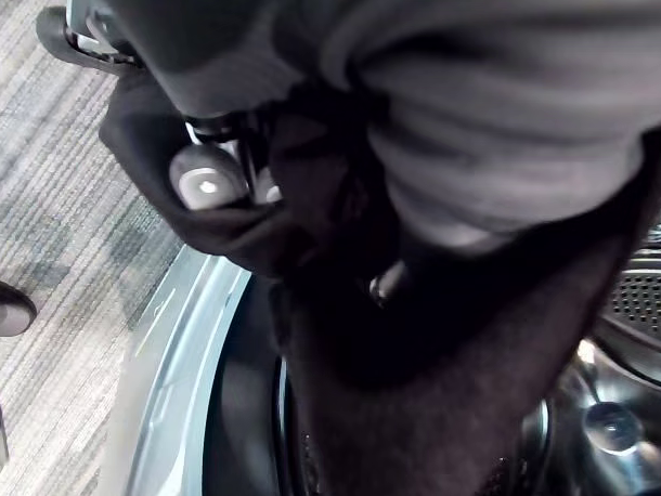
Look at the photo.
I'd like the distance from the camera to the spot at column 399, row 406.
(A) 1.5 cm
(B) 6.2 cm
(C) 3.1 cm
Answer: (B)
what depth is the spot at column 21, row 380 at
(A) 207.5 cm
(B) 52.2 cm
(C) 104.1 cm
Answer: (B)
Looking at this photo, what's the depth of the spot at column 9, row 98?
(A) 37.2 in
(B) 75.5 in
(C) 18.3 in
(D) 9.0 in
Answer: (C)
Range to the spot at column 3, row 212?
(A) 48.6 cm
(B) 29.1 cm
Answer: (A)
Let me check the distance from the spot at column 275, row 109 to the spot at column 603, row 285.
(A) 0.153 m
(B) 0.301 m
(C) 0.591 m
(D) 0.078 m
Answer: (D)
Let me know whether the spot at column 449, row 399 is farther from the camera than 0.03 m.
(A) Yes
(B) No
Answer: (A)
